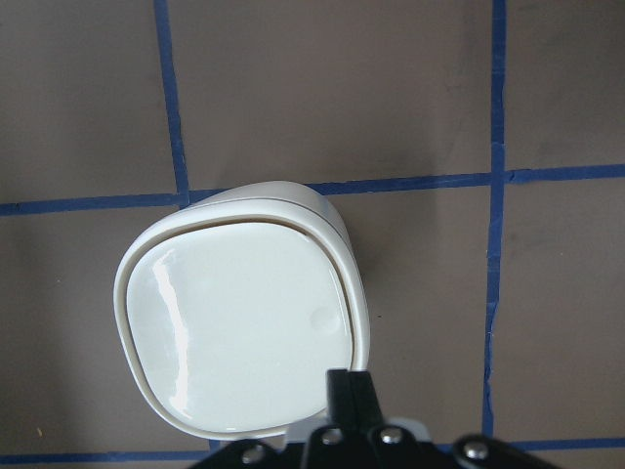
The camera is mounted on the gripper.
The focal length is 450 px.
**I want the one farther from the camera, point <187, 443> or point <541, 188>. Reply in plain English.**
Of point <187, 443> and point <541, 188>, the more distant from the viewpoint is point <187, 443>.

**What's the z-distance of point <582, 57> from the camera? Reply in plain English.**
The depth at point <582, 57> is 31.7 cm.

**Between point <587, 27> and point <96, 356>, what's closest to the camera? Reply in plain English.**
Between point <96, 356> and point <587, 27>, the nearer to the camera turns out to be point <587, 27>.

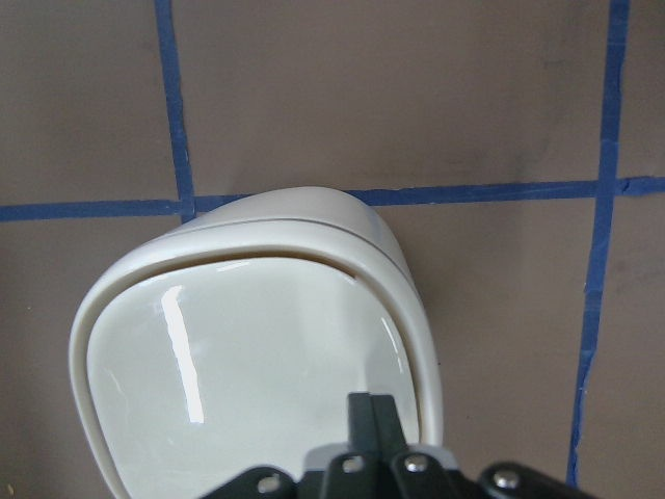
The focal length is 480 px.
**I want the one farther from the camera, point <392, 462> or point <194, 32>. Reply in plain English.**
Of point <392, 462> and point <194, 32>, the more distant from the viewpoint is point <194, 32>.

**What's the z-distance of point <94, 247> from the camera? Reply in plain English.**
The depth at point <94, 247> is 29.6 cm.

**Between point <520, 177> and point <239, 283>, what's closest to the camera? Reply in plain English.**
Between point <239, 283> and point <520, 177>, the nearer to the camera turns out to be point <239, 283>.

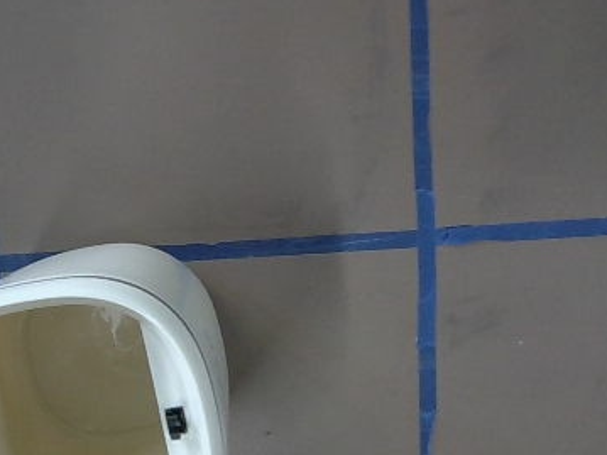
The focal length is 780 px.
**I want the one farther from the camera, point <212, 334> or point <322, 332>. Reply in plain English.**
Of point <212, 334> and point <322, 332>, the more distant from the viewpoint is point <322, 332>.

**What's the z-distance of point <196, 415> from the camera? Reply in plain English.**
The depth at point <196, 415> is 30.3 cm.

